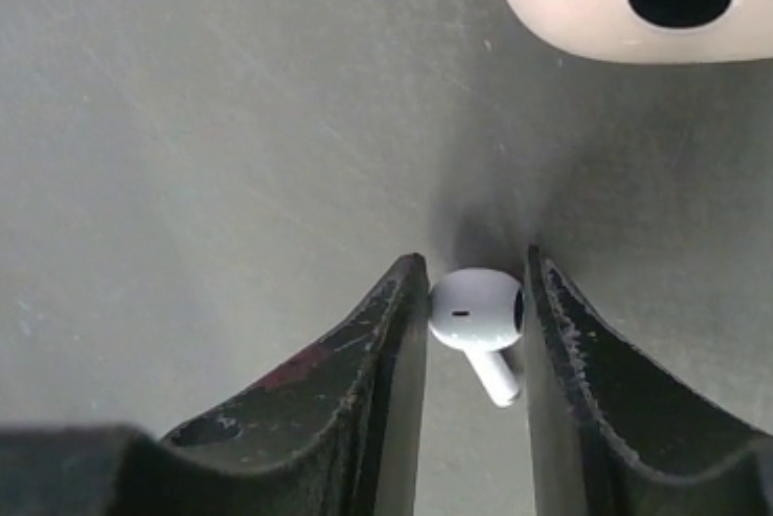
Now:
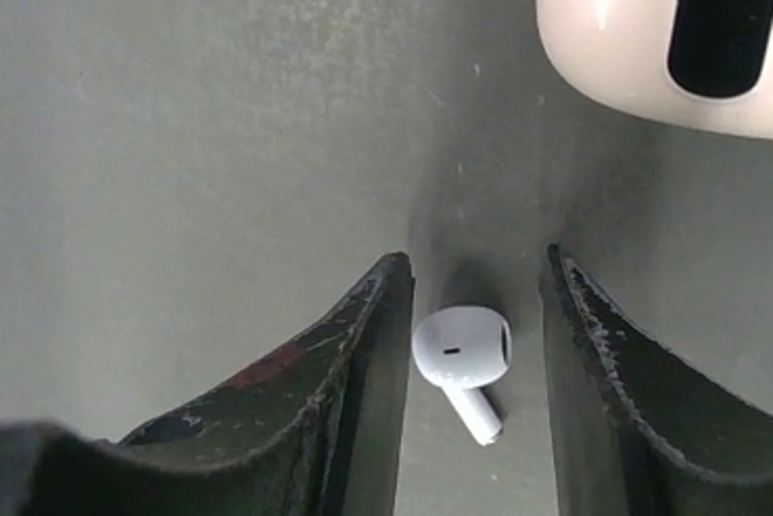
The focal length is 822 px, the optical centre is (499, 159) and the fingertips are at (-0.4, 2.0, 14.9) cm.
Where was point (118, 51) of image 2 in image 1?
[186, 103]
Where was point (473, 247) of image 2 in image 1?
[539, 227]
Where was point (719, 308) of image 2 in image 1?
out of view
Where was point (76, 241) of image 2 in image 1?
[210, 279]
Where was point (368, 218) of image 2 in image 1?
[432, 214]
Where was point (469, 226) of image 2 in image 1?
[528, 205]
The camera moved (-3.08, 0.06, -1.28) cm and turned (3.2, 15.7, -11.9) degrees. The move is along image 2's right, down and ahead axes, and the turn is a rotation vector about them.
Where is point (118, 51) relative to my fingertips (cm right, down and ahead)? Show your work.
Same point in image 1: (186, 103)
Lens distortion: small
Corrected for the turn = (186, 103) rotated by (-3.2, -15.7, 11.9) degrees = (-88, 45)
Disparity in x = -88 − 118 = -206 px
Pixels from centre = -88 − 499 = -587 px
Depth = (focal length × move right − pixels from centre × move ahead) ÷ disparity = (822 × (-3.08) − (-587) × (-1.28)) ÷ (-206) = (-2531.76 − 751.36) ÷ (-206) = -3283.12 ÷ (-206) = 15.9 cm
Right of the camera = (x − centre x) × depth ÷ focal length = (118 − 499) × 15.9 ÷ 822 = -7.4 cm
Down from the camera = (y − centre y) × depth ÷ focal length = (51 − 159) × 15.9 ÷ 822 = -2.1 cm
From the fingertips = (right, down, depth) − fingertips = (-7.4, -2.1, 15.9) − (-0.4, 2.0, 14.9) = (-7.0, -4.1, 1.0) cm
Between the fingers? no
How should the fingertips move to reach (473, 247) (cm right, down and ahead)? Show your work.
Same point in image 1: (539, 227)
Lens distortion: small
Corrected for the turn = (539, 227) rotated by (-3.2, -15.7, 11.9) degrees = (291, 259)
Disparity in x = 291 − 473 = -182 px
Pixels from centre = 291 − 499 = -208 px
Depth = (focal length × move right − pixels from centre × move ahead) ÷ disparity = (822 × (-3.08) − (-208) × (-1.28)) ÷ (-182) = (-2531.76 − 266.24) ÷ (-182) = -2798 ÷ (-182) = 15.4 cm
Right of the camera = (x − centre x) × depth ÷ focal length = (473 − 499) × 15.4 ÷ 822 = -0.5 cm
Down from the camera = (y − centre y) × depth ÷ focal length = (247 − 159) × 15.4 ÷ 822 = 1.6 cm
From the fingertips = (right, down, depth) − fingertips = (-0.5, 1.6, 15.4) − (-0.4, 2.0, 14.9) = (-0.1, -0.4, 0.5) cm
Between the fingers? maybe
